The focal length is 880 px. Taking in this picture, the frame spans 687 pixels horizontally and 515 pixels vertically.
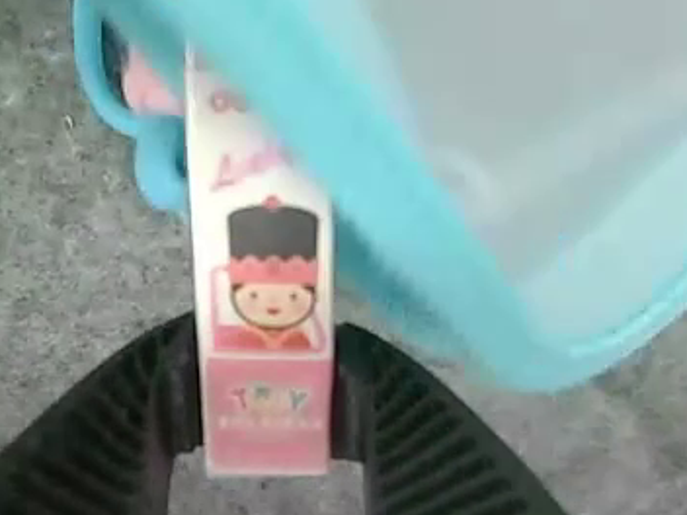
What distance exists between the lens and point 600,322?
137 mm

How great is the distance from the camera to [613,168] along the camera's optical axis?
19.4 centimetres

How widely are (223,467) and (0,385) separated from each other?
0.128 metres

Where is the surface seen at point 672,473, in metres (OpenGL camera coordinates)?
(0.087, -0.057, -0.240)

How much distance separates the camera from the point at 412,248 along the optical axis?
0.103 metres

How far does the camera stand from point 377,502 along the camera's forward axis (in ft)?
0.317

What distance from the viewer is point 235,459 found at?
119mm

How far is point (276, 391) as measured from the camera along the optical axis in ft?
0.373

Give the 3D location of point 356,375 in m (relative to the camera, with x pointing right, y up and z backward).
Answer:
(0.002, -0.015, -0.116)

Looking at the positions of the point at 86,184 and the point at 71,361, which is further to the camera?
the point at 71,361

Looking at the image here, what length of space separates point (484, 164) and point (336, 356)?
0.289 feet

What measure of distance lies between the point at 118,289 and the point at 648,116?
12.8 cm

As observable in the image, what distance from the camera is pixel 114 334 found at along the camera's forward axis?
0.218 metres

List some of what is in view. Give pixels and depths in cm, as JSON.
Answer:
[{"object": "pink tag", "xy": [262, 326], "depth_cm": 10.8}]

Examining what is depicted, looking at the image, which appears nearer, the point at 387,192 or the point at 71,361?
the point at 387,192

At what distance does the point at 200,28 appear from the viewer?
0.081 meters
